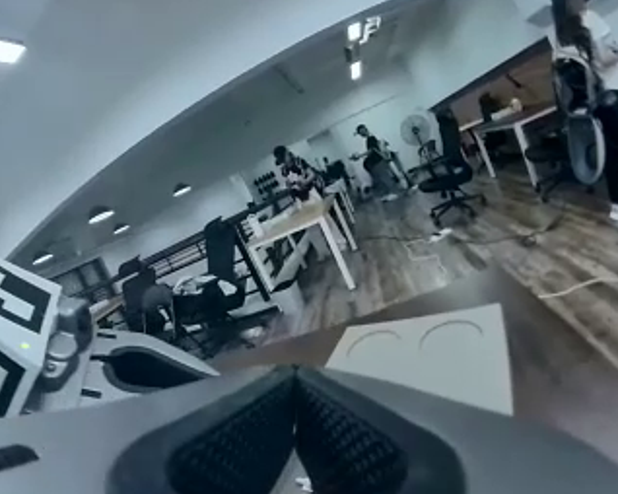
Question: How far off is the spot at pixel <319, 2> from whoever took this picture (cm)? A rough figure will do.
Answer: 192 centimetres

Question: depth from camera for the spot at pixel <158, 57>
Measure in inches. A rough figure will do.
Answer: 86 inches

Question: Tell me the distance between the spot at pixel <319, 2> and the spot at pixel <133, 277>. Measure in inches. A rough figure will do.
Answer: 119 inches

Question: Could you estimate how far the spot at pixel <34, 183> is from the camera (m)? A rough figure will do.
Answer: 2.72 metres

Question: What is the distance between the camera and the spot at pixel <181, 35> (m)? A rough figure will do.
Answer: 2.11 metres

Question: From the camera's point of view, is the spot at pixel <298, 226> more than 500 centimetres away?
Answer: no

